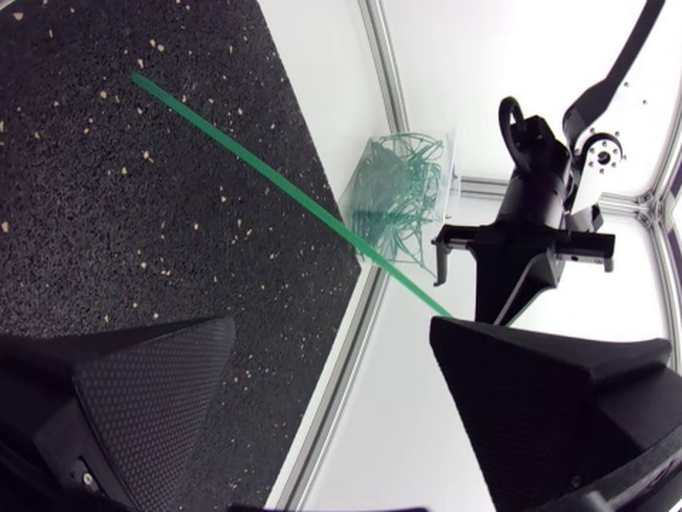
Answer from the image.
From this vantage point, how far off is the surface at x=236, y=169? Report lengths in mm. Answer: 286
The surface at x=425, y=471 is how far from the camera? Report lengths in mm. Answer: 478
How much distance separates the camera from the surface at x=360, y=323? Report lengths in mm. Answer: 653
